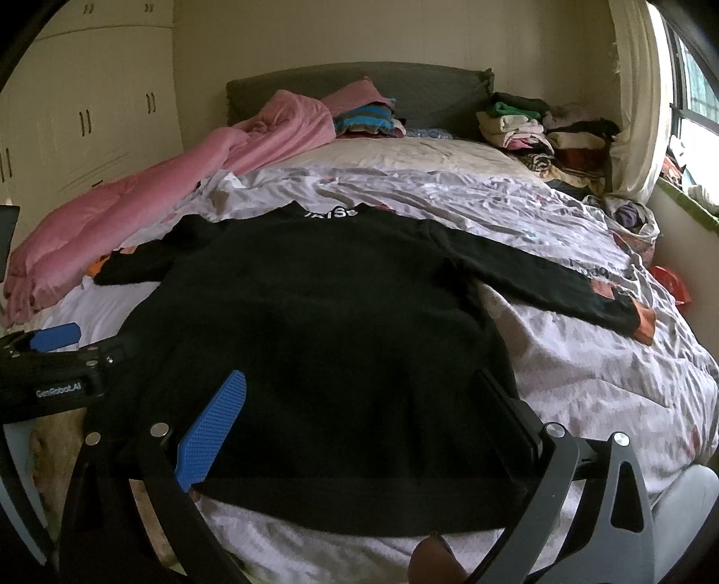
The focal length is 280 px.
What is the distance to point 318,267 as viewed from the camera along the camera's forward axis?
33.9cm

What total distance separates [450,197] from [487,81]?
1833mm

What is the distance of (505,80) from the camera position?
4.954 ft

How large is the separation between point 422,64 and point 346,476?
7.749 feet

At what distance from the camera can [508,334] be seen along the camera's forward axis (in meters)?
0.238

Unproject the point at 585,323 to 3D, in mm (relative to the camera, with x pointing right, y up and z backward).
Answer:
(270, -33, -242)

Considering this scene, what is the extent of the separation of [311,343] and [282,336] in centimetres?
2.9

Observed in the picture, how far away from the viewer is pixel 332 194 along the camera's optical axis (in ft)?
1.925

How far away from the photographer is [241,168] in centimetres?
88.9

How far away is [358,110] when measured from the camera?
1.461 metres

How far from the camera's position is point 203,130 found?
2.042 meters

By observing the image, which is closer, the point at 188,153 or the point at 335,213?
the point at 335,213

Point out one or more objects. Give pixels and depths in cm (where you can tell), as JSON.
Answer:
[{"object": "headboard", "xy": [419, 97], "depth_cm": 160.4}, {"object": "window", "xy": [692, 103]}, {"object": "pale patterned sheet", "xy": [584, 360], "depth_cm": 19.7}]

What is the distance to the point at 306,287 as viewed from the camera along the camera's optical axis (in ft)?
1.021

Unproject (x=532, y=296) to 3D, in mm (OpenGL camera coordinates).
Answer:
(206, -2, -278)

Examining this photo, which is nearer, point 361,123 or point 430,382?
point 430,382

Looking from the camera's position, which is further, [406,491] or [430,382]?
[430,382]

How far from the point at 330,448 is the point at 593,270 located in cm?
45.9
